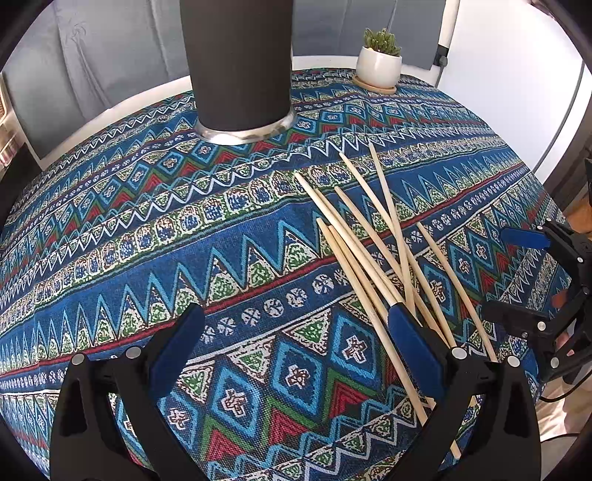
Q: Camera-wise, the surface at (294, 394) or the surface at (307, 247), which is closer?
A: The surface at (294, 394)
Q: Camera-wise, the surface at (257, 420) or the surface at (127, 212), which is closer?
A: The surface at (257, 420)
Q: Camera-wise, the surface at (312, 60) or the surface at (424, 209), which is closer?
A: The surface at (424, 209)
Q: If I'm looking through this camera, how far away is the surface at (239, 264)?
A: 140 mm
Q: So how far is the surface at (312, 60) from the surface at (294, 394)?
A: 597 mm
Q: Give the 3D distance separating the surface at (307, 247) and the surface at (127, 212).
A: 156 mm
